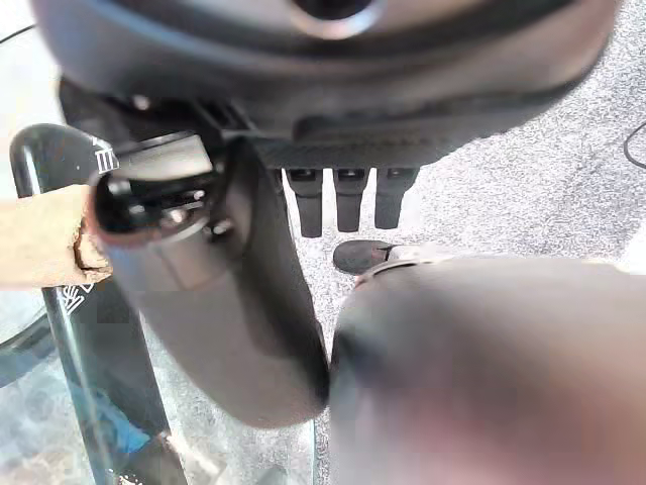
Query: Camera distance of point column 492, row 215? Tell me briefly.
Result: It's 64.3 cm away.
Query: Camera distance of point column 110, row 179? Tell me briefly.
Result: It's 6.4 cm away.
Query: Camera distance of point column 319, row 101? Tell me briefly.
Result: It's 5.5 cm away.
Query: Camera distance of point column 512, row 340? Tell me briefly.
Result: It's 6.7 cm away.
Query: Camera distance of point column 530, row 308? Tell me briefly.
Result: It's 7.3 cm away.
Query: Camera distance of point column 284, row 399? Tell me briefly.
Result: It's 8.5 cm away.
